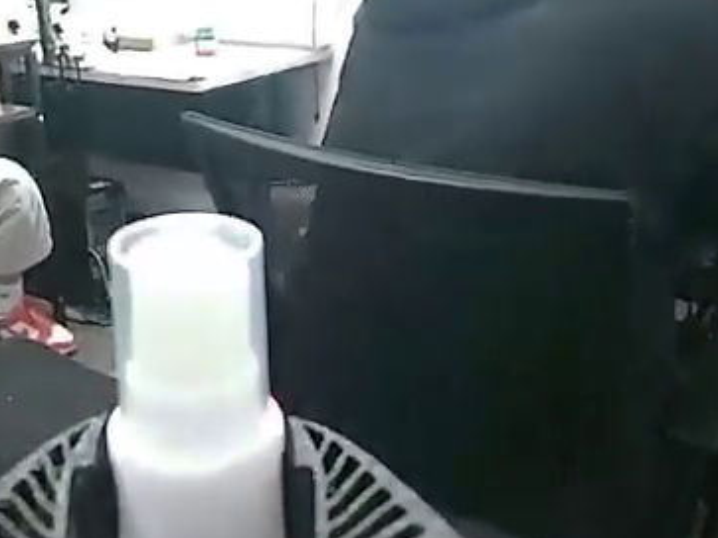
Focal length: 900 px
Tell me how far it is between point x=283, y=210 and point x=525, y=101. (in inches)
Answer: 8.8 inches.
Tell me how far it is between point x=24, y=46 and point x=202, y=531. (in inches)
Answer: 87.3 inches.
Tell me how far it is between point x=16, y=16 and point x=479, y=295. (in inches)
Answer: 79.2 inches.
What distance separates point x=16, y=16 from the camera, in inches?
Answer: 91.5 inches.
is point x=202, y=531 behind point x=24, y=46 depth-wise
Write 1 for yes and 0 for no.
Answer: 0
